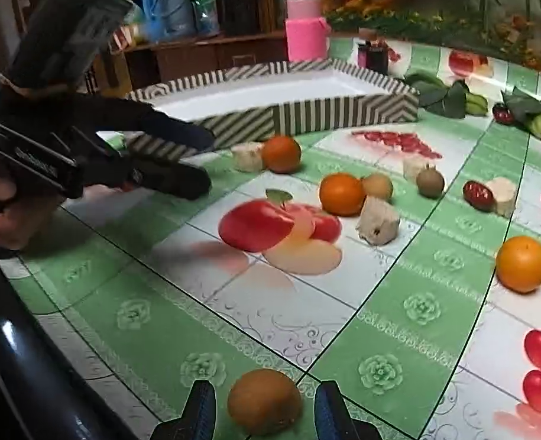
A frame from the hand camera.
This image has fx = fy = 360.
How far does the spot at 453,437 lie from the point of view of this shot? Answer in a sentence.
The spot at 453,437 lies at roughly 4.6 in from the camera.

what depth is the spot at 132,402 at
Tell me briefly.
The spot at 132,402 is at a depth of 5.5 in.

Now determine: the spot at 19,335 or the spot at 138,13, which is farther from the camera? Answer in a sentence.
Of the spot at 19,335 and the spot at 138,13, the one sitting further away is the spot at 138,13.

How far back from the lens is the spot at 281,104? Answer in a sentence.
The estimated depth of the spot at 281,104 from the camera is 13.6 in.

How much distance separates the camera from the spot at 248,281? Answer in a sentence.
As far as I can tell, the spot at 248,281 is 7.9 in from the camera.

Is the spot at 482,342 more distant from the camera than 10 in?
Nope

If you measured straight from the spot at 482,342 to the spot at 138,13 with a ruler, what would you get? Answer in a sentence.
The vector from the spot at 482,342 to the spot at 138,13 has a length of 85.1 in.

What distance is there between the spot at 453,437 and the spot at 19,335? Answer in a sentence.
The segment joining the spot at 453,437 and the spot at 19,335 has a length of 9.0 in.

